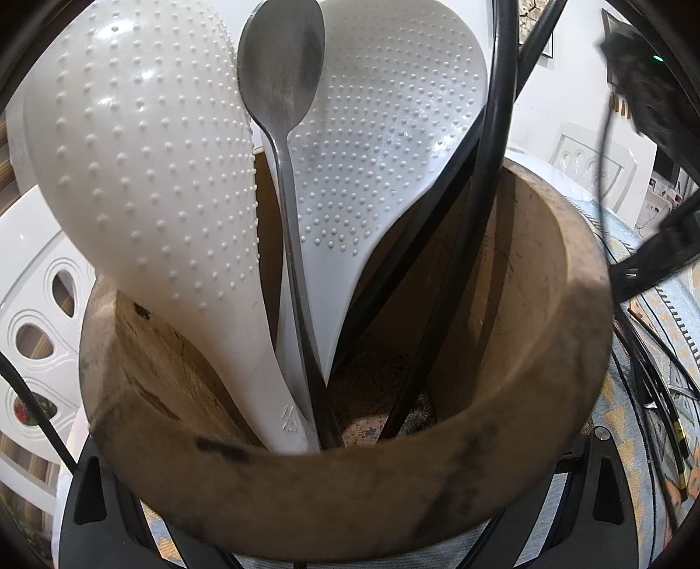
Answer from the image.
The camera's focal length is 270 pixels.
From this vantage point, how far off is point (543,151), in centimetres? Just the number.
64.2
